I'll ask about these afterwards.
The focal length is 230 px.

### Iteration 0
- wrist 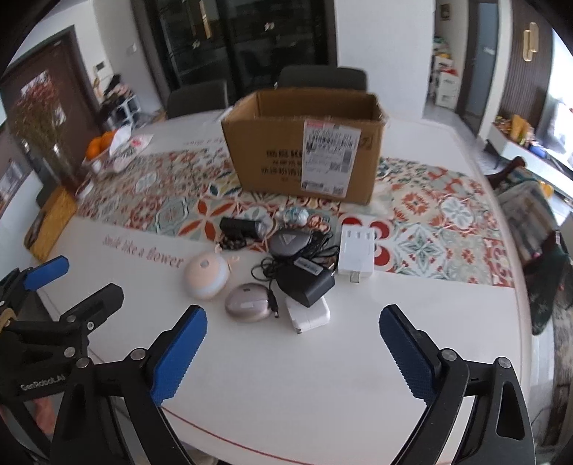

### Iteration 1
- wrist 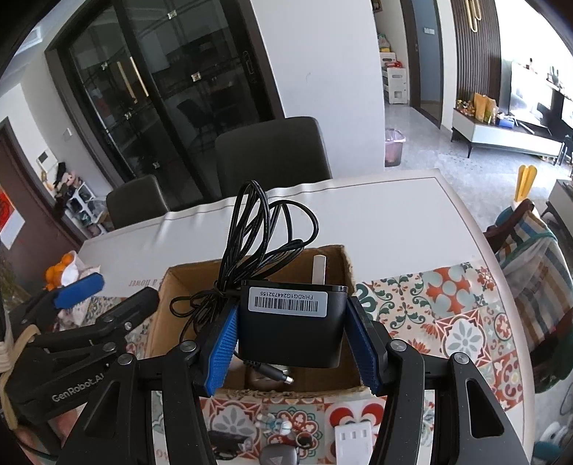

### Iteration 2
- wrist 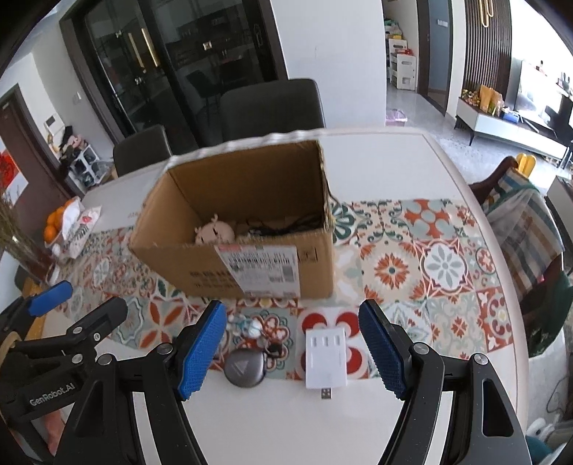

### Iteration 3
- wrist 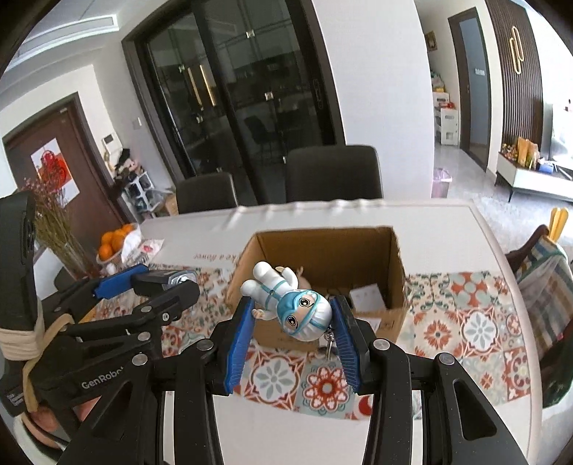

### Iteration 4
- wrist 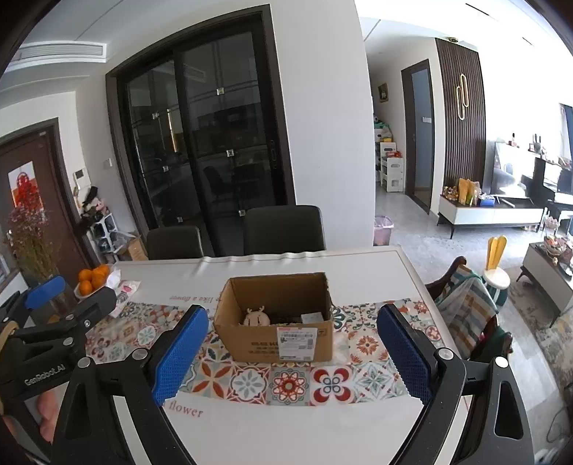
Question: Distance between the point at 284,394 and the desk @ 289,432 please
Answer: 9.3 cm

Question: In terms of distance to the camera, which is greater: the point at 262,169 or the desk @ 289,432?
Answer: the point at 262,169

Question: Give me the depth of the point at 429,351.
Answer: 6.9 cm

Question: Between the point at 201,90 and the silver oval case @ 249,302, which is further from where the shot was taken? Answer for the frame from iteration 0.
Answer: the point at 201,90

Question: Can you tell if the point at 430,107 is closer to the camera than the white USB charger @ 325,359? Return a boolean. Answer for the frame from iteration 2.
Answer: false

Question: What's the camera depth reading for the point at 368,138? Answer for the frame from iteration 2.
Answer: 52.1 cm

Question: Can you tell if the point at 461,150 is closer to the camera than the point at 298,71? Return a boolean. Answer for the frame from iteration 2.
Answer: false

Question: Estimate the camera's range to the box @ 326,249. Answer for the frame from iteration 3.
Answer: 37.6 cm

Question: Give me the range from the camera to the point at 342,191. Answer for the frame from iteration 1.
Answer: 52.5 cm

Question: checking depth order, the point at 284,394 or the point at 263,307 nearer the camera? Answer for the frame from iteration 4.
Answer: the point at 284,394

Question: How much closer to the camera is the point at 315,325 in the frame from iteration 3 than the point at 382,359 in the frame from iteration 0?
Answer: 12.3 cm

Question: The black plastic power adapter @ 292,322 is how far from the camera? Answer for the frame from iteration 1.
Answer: 9.7 cm

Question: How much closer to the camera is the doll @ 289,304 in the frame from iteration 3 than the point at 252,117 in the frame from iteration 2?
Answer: 63.6 cm

